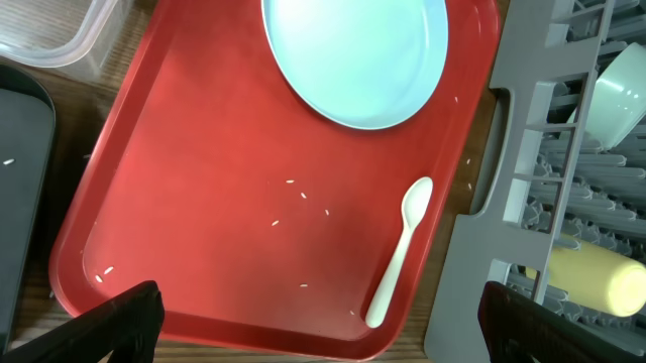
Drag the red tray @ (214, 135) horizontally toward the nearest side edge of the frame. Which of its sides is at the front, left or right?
left
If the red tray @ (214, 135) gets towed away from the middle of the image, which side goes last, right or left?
right
